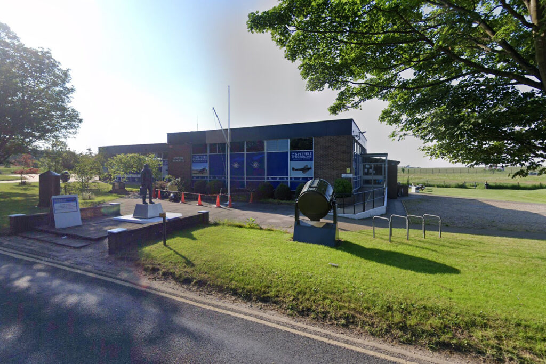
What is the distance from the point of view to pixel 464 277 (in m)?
4.41

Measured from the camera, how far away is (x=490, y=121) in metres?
5.94

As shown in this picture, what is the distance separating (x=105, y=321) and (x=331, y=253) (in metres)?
4.63

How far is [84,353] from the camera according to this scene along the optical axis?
9.53 feet

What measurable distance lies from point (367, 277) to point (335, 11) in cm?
686

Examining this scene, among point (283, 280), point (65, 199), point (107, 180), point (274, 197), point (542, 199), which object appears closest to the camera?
point (283, 280)

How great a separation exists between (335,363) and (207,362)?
149 centimetres

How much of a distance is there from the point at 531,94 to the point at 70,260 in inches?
507

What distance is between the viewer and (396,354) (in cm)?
291

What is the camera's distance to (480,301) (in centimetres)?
356

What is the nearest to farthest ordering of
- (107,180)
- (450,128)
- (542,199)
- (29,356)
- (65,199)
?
1. (29,356)
2. (450,128)
3. (65,199)
4. (542,199)
5. (107,180)

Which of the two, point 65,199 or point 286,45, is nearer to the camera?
point 286,45

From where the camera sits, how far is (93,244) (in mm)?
7359

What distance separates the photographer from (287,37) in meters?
7.40

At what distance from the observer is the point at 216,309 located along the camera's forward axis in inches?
155

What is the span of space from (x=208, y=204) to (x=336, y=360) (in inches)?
575

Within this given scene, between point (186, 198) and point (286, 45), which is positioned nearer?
point (286, 45)

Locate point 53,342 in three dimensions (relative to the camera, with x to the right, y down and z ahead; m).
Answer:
(-2.87, 2.09, 3.08)

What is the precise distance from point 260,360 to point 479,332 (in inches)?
111

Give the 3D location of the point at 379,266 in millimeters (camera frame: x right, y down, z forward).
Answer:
(2261, 1802, 5027)

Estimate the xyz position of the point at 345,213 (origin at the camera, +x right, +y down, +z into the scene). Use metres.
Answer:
(3.91, 1.69, 12.71)

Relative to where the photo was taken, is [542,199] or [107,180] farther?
[107,180]

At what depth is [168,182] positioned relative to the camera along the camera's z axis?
22.8 m
